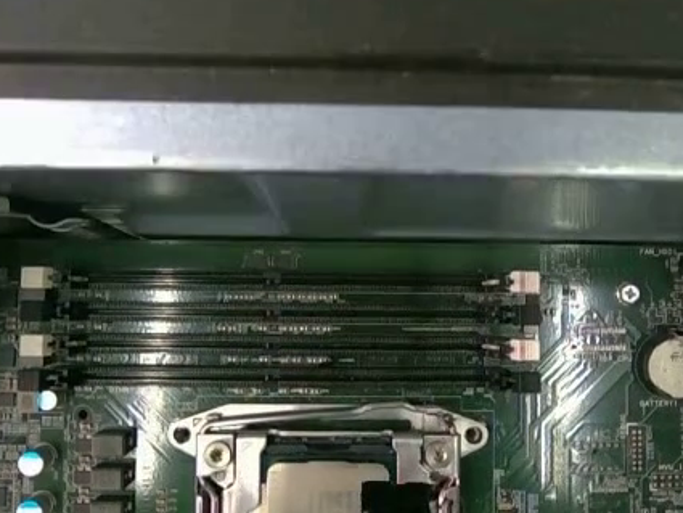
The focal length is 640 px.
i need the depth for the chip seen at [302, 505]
19.6 centimetres
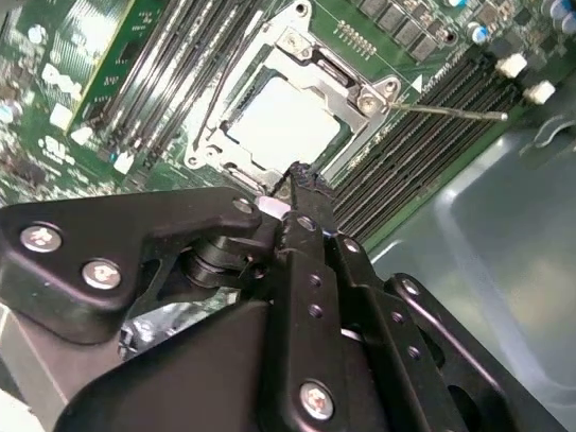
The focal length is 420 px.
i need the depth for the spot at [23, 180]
23.7 centimetres
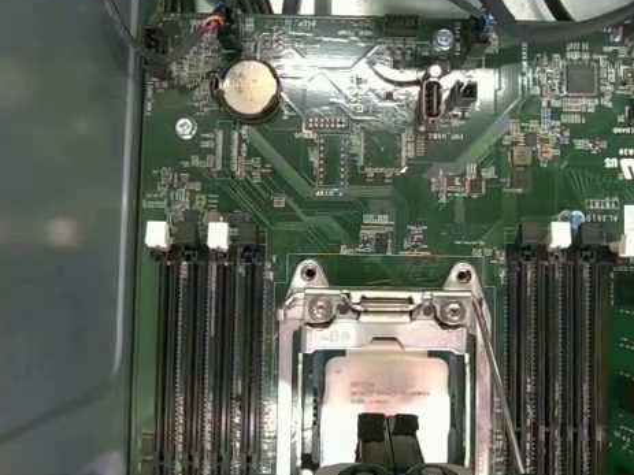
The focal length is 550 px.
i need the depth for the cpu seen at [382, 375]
18.7 centimetres
